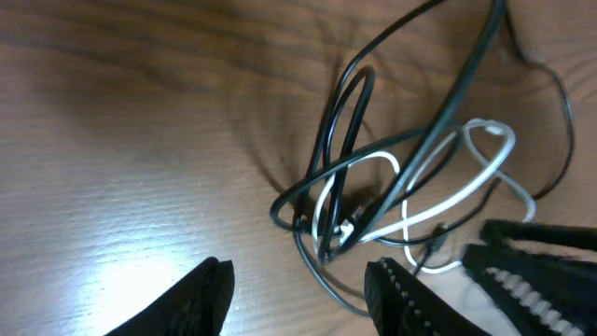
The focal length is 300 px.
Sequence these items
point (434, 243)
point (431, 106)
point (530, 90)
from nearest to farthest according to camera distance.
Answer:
1. point (431, 106)
2. point (434, 243)
3. point (530, 90)

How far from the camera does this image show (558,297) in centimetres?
14.0

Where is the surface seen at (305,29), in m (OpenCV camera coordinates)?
(0.003, -0.091, 0.198)

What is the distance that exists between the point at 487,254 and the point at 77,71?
231 mm

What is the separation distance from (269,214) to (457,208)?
7.81 inches

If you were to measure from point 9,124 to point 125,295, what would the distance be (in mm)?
102

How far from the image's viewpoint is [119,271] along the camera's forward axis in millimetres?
165

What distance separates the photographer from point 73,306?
0.517 ft

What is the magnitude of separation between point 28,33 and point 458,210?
1.106 feet

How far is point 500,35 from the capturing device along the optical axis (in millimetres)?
294

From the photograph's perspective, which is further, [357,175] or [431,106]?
[431,106]

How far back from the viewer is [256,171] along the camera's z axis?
0.640 ft

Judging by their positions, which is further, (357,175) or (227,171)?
(357,175)

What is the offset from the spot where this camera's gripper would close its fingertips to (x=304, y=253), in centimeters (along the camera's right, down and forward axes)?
(0.3, 2.7, 12.1)

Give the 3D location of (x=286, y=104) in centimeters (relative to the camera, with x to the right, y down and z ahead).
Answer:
(-1.0, -4.2, 19.9)

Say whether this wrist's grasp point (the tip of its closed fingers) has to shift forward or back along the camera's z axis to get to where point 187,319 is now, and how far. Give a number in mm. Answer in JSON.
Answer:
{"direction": "back", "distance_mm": 26}

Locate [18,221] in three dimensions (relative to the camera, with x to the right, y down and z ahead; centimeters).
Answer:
(-13.5, 2.5, 14.3)

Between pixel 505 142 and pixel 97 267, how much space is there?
0.37 m

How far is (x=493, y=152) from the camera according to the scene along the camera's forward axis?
313 mm

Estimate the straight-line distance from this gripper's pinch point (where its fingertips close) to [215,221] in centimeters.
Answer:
10.5

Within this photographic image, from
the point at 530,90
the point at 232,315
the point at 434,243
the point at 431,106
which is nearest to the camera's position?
the point at 232,315

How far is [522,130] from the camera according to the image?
33.2 cm

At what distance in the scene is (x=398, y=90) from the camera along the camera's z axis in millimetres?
242

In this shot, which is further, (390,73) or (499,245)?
(390,73)

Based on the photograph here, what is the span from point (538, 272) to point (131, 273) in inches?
8.29

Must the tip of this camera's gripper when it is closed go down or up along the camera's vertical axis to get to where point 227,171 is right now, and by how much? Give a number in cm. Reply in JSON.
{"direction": "up", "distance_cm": 3.2}

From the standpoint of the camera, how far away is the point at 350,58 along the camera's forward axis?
21.7cm
